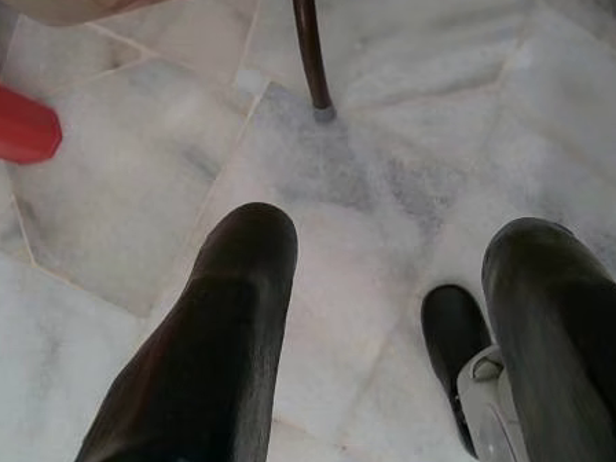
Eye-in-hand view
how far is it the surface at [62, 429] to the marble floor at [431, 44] That's roughly 64.6 cm.
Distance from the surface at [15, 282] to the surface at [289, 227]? Roughly 73.0 cm.
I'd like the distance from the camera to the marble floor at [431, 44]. The marble floor at [431, 44] sits about 64.9 cm away.
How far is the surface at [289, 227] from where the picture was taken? It's 10.5 cm away.
